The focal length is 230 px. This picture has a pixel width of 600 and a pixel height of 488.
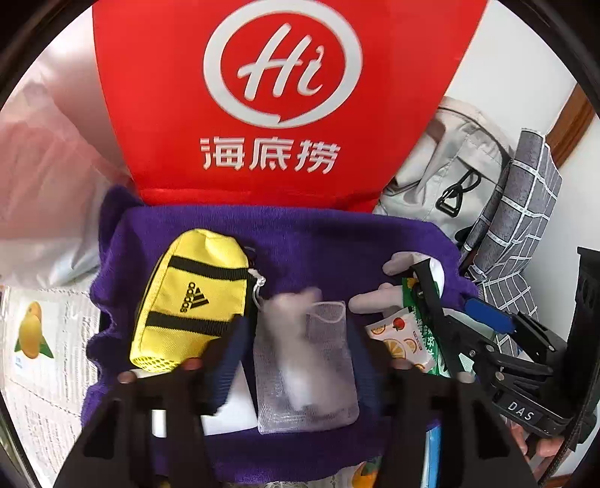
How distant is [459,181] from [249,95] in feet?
0.73

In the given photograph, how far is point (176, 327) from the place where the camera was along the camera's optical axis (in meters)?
0.12

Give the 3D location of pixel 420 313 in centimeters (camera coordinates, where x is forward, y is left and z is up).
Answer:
(17.8, -10.9, -4.6)

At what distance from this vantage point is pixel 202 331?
0.390 feet

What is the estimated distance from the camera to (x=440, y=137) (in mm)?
167

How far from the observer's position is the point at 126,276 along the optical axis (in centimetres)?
14.7

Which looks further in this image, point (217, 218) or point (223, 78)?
point (217, 218)

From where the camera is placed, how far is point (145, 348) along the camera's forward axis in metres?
0.10

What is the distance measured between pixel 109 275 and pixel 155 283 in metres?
0.05

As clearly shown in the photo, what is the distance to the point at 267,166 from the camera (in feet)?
0.51

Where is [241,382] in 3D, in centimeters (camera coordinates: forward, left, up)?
(11.3, 3.0, -6.8)

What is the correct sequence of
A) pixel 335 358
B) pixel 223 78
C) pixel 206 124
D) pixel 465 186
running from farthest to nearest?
pixel 465 186 → pixel 335 358 → pixel 206 124 → pixel 223 78

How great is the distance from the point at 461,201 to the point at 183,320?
0.940ft

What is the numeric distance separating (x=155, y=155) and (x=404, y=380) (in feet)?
0.62

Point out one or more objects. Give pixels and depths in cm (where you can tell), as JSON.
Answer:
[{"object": "mesh pouch", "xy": [323, 394]}, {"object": "plastic bag", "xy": [45, 180]}, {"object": "red Haidilao paper bag", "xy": [281, 101], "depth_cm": 11.1}, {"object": "fruit-print sachet", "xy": [398, 334], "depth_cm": 17.4}, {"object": "purple towel", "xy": [300, 240], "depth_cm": 21.2}]

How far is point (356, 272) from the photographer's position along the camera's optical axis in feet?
0.71

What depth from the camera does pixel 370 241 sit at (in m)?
0.23

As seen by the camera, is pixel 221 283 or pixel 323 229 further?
pixel 323 229
